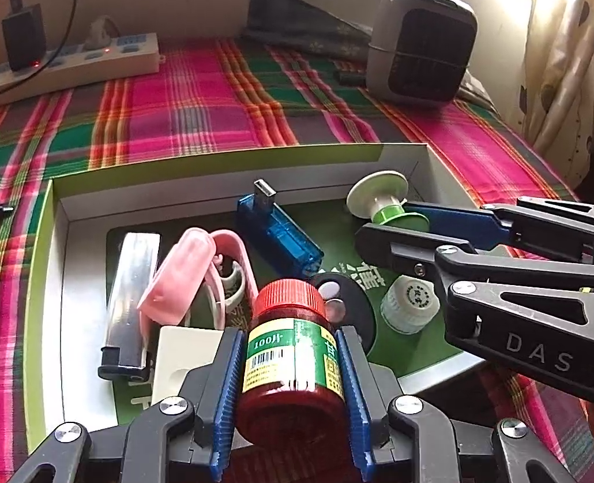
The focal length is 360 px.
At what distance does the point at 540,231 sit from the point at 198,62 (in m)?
0.368

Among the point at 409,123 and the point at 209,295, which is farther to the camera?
the point at 409,123

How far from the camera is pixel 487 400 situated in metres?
0.156

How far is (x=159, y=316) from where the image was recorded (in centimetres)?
13.4

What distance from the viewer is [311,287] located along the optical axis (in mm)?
124

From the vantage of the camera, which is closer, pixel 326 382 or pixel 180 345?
pixel 326 382

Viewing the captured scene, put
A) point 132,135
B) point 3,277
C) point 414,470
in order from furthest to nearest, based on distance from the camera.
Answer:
1. point 132,135
2. point 3,277
3. point 414,470

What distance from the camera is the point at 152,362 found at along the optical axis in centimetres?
13.9

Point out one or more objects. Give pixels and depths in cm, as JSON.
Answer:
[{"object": "shallow green-rimmed box", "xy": [41, 269], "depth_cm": 13.0}, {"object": "pink case", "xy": [184, 277], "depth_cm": 14.3}, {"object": "dark pill bottle", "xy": [290, 366], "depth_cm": 9.1}, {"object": "blue USB stick", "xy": [279, 233], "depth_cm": 17.4}, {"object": "spool", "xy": [382, 202], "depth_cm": 17.0}]

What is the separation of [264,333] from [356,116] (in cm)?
27.0

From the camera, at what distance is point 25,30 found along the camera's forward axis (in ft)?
0.765

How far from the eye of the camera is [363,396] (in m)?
0.081

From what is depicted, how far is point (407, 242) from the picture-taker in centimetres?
13.9

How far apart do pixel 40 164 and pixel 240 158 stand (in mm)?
157

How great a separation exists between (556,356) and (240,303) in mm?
132

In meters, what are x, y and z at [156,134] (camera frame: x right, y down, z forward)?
(-0.106, -0.082, 0.246)

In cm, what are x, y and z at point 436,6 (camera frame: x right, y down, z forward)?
(13.7, -22.8, 27.2)

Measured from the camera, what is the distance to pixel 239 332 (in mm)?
113
